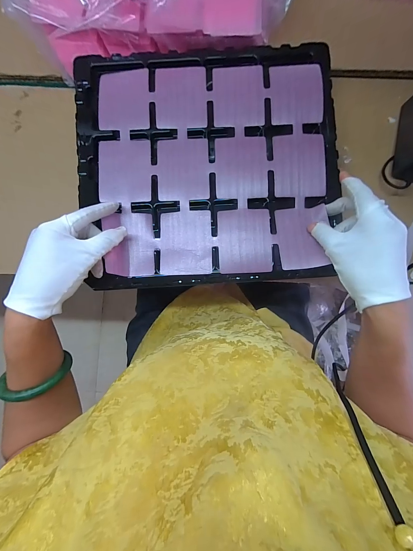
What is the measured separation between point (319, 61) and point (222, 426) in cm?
48.0

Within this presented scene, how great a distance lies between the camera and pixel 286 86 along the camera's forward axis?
1.094 feet

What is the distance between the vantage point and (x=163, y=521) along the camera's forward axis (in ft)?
0.468

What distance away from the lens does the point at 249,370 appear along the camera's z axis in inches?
9.51

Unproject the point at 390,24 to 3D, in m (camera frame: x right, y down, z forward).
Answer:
(0.313, -0.426, 0.397)

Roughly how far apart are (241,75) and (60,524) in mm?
502

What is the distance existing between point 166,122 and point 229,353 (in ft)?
1.071

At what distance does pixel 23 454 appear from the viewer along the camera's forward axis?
0.658 ft

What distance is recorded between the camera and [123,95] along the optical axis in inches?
13.23

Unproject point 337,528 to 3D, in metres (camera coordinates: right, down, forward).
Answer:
(0.078, 0.151, 0.142)

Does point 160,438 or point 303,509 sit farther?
point 160,438

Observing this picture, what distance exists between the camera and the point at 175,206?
1.095 feet

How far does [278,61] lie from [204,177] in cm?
20.4

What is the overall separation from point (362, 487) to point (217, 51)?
515 mm

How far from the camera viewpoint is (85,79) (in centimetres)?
33.8

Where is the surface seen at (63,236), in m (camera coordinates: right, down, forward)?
(-0.157, -0.043, 0.257)

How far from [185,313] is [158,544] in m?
0.358

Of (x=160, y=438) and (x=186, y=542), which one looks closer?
(x=186, y=542)

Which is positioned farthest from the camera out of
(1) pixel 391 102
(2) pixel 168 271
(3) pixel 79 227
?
(1) pixel 391 102

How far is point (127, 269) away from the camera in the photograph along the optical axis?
320mm

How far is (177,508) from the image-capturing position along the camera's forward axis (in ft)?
0.483

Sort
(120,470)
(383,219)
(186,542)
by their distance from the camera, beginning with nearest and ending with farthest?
(186,542) < (120,470) < (383,219)
